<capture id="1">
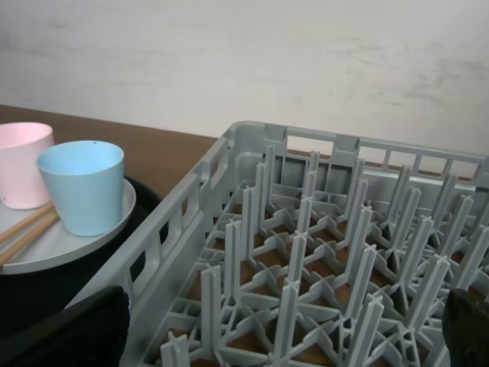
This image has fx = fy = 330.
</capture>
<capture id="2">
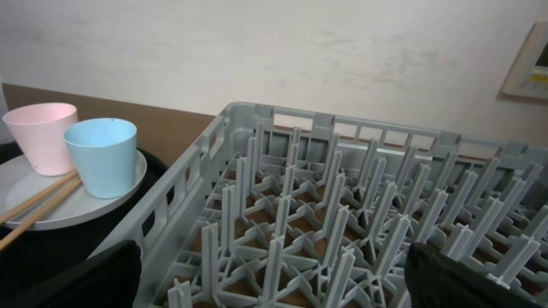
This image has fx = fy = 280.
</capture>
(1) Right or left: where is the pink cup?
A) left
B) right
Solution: A
